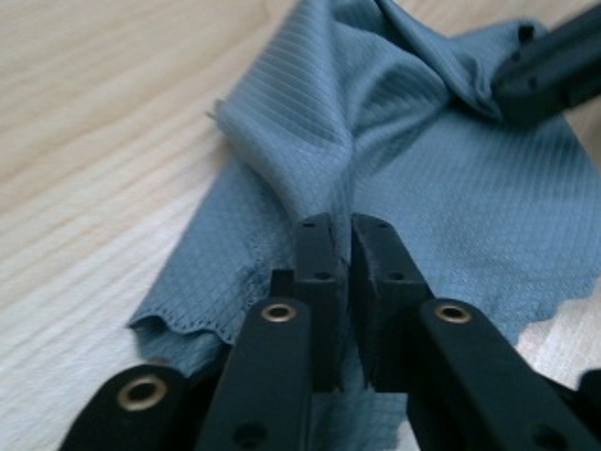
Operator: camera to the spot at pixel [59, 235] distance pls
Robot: 123 mm
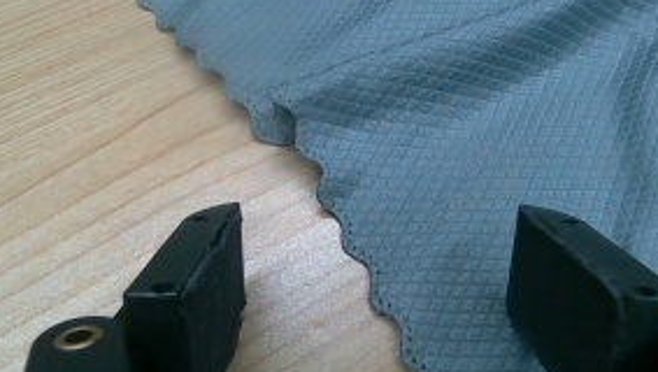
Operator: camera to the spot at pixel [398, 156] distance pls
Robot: 128 mm
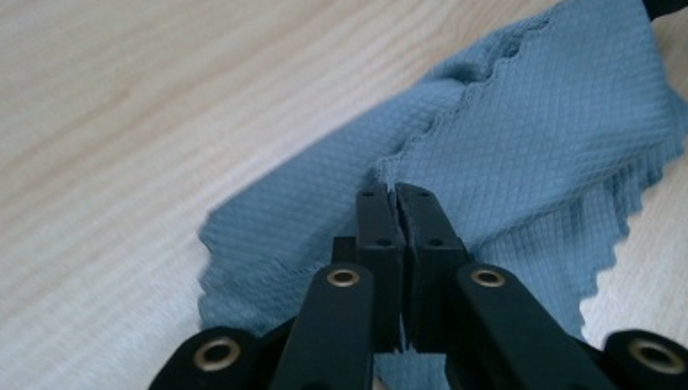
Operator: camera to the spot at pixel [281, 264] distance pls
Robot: 105 mm
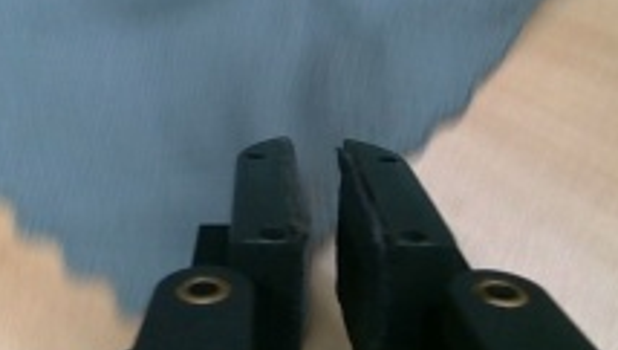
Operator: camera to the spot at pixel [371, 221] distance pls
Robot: 79 mm
